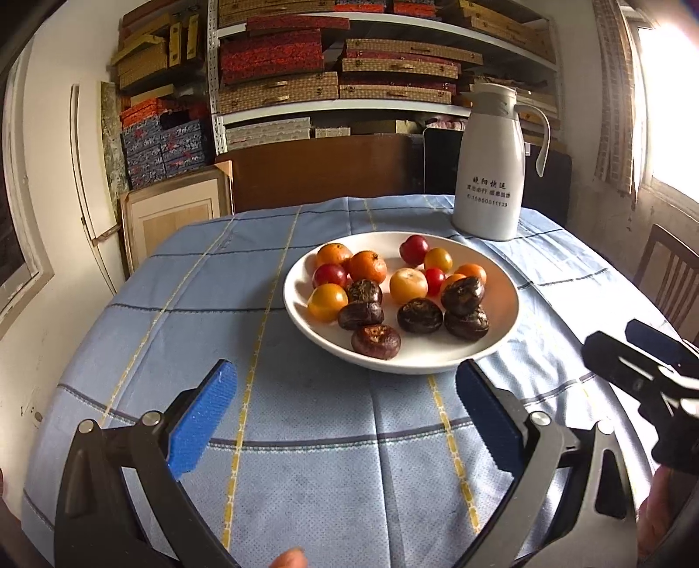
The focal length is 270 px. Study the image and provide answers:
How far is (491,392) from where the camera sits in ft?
0.265

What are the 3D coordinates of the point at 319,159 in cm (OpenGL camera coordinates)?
(-11.7, 56.6, -109.2)

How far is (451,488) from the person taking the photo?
132 mm

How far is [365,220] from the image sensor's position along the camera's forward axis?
53.5 cm

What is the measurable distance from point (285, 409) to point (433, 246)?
0.959 feet

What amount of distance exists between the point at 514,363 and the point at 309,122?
1217mm

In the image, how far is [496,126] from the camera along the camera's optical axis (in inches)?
13.92

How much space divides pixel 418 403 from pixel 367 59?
126.2 cm

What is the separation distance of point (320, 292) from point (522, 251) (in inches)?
15.17

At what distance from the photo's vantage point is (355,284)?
279 millimetres

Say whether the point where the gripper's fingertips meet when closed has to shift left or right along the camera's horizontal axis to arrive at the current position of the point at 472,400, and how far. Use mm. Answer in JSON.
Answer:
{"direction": "right", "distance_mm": 51}

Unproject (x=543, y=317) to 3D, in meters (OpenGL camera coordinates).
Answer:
(0.240, -0.037, -0.261)

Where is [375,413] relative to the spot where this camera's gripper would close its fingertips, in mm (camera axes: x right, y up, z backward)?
(23, -62, -60)

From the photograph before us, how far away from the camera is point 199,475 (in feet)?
0.460

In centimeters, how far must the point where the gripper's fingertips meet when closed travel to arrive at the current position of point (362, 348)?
7.8

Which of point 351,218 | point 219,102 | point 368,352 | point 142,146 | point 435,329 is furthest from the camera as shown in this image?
point 142,146

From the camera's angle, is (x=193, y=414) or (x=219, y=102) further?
(x=219, y=102)

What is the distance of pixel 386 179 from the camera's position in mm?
1152

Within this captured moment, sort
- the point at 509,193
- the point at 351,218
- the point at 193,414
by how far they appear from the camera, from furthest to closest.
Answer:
the point at 351,218, the point at 509,193, the point at 193,414

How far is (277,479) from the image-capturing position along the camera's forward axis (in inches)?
5.72

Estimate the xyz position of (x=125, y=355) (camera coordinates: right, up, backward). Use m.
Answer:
(-0.261, -0.081, -0.231)

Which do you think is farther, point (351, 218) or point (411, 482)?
point (351, 218)

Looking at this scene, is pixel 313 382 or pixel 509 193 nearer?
pixel 313 382

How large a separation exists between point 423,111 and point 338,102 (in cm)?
39.8

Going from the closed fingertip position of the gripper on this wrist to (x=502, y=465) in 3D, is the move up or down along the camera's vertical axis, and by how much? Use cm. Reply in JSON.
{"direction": "down", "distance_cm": 2.3}

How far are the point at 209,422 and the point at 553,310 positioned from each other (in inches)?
14.47

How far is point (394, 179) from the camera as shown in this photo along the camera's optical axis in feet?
3.795
